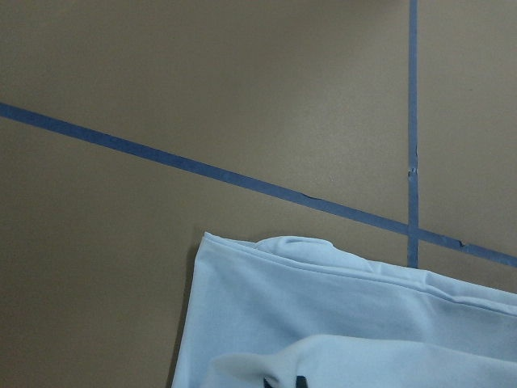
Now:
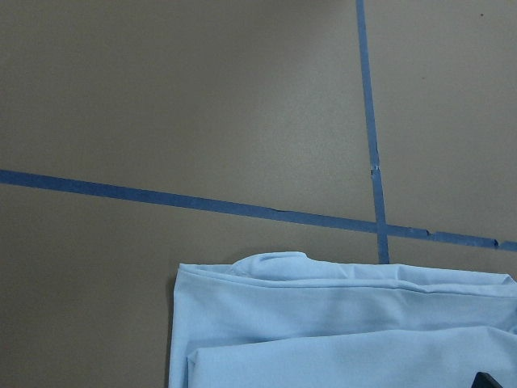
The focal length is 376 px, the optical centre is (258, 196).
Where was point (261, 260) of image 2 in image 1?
[287, 242]
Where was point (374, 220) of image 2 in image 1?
[406, 222]
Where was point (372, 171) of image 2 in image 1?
[410, 173]
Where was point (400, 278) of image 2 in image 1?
[427, 283]
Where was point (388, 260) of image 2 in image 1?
[416, 265]
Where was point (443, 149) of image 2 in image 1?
[484, 162]
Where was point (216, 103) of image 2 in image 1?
[259, 83]
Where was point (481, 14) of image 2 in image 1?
out of view
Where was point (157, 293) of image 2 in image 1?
[178, 259]
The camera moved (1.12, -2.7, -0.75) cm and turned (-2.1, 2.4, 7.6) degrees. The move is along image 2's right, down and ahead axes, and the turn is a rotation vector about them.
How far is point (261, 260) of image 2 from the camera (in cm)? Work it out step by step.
In image 1: (287, 242)
Lens distortion: small
With the camera's turn undone = (287, 242) rotated by (2.1, -2.4, -7.6) degrees = (276, 225)
Shift in y = 225 - 260 = -35 px
Pixels from centre = 225 - 196 = 29 px
Depth = (focal length * move down - pixels from centre * move ahead) / shift = (376 * (-2.7) - 29 * (-0.75)) / (-35) = (-1015.2 - (-21.75)) / (-35) = -993.45 / (-35) = 28.4 cm
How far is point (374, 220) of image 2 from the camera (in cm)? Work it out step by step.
In image 1: (406, 222)
Lens distortion: small
With the camera's turn undone = (406, 222) rotated by (2.1, -2.4, -7.6) degrees = (389, 189)
Shift in y = 189 - 220 = -31 px
Pixels from centre = 189 - 196 = -7 px
Depth = (focal length * move down - pixels from centre * move ahead) / shift = (376 * (-2.7) - (-7) * (-0.75)) / (-31) = (-1015.2 - 5.25) / (-31) = -1020.45 / (-31) = 32.9 cm
